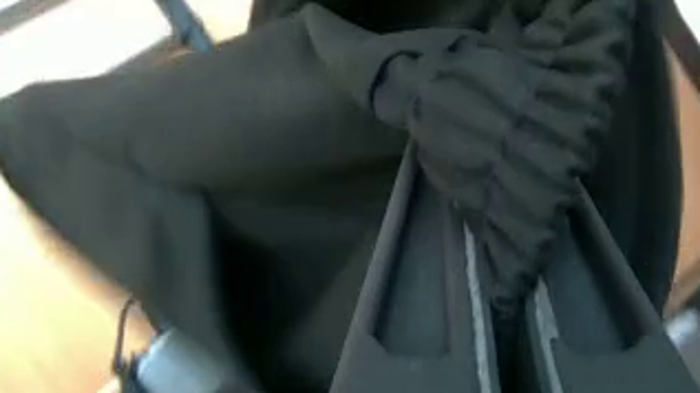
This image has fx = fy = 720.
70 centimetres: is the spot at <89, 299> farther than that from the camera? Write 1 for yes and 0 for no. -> 1
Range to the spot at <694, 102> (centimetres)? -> It's about 158.2 centimetres away.
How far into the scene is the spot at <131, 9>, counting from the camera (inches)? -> I'd say 49.2 inches.
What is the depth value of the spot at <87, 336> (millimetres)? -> The spot at <87, 336> sits about 1178 millimetres away.
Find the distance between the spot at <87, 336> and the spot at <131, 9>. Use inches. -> I get 21.3 inches.
